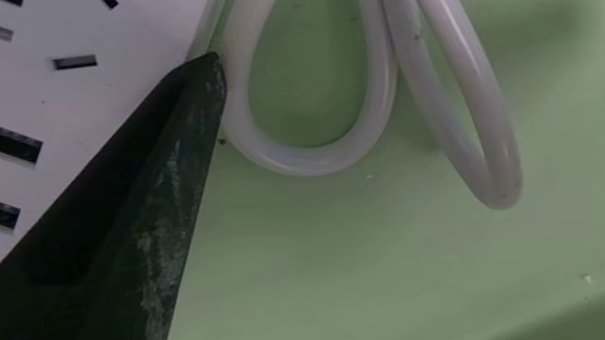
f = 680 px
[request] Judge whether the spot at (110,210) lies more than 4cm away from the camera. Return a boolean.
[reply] True
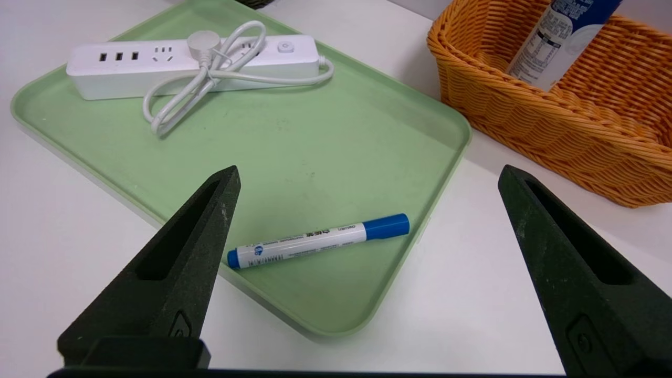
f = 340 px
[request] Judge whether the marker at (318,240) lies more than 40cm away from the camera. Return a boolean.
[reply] False
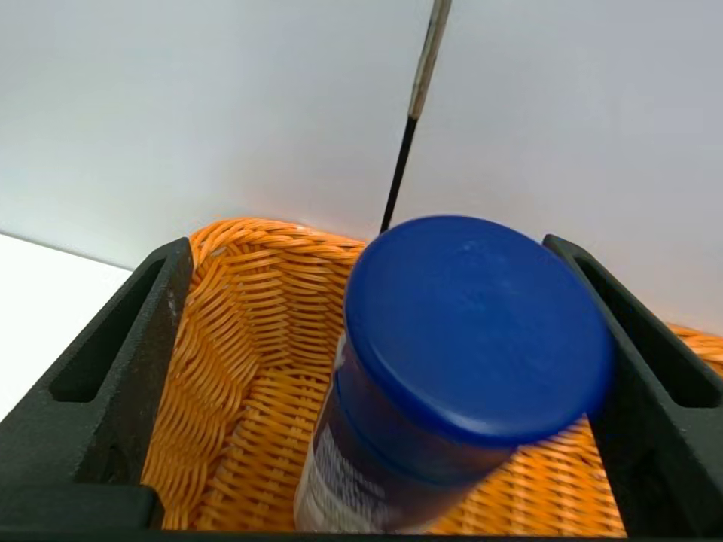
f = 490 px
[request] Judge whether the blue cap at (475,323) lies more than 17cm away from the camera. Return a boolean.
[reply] False
